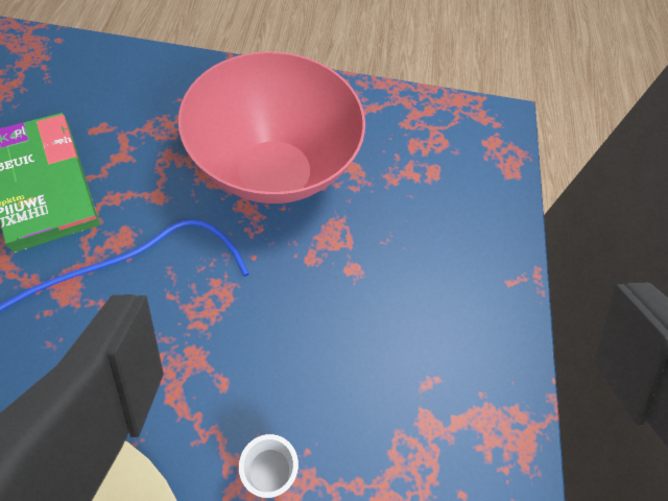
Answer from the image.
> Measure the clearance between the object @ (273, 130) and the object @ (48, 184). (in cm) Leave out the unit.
10.5
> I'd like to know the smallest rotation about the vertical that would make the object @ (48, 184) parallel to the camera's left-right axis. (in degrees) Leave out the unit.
65
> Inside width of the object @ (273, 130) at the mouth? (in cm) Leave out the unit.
15.9
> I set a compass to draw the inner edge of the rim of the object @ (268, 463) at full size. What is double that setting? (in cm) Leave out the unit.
3.4
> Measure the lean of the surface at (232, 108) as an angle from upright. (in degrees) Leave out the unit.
32
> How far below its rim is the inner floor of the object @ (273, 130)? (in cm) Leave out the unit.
7.6
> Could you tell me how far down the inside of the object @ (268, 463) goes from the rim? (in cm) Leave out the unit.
3.6
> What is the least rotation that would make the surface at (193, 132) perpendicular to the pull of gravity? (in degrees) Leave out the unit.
65
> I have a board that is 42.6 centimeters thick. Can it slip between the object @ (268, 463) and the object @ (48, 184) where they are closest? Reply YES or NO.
NO
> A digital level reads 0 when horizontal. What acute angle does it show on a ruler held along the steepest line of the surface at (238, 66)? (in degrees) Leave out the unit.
75
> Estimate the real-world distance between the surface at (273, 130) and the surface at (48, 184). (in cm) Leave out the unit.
21.7
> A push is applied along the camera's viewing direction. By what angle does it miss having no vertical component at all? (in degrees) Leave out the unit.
61
